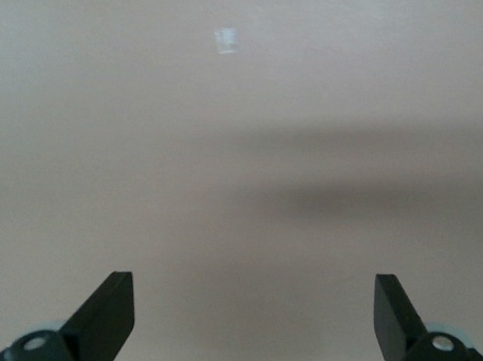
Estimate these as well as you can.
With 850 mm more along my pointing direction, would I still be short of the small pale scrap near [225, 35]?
Nope

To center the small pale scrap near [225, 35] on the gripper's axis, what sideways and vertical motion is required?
Left 58 mm, up 144 mm

